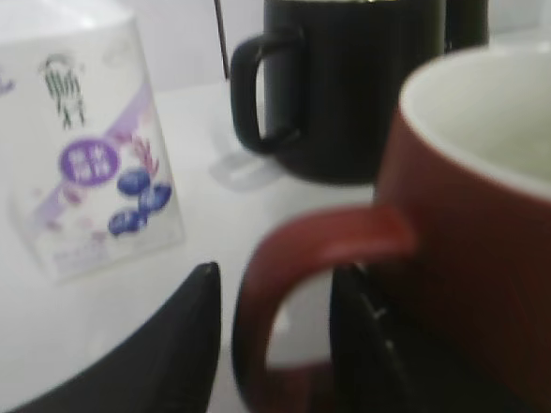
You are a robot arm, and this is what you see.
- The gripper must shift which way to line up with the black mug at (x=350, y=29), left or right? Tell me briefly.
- Right, as far as I can tell.
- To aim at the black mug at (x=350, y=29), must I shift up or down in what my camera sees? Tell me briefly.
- Move up in the image.
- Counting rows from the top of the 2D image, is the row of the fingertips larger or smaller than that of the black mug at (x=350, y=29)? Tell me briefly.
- The row number is larger for the fingertips.
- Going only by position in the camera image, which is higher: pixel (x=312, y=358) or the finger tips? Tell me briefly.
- In the camera image, the finger tips appear higher than pixel (x=312, y=358).
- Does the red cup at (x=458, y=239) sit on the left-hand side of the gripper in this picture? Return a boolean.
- false
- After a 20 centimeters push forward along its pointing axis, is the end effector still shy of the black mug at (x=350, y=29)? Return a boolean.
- false
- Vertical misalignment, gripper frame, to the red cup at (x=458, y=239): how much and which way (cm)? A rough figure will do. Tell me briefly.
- 3 centimeters up in the tool frame.
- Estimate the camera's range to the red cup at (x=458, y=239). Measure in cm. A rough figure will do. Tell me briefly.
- Maybe 8 centimeters.
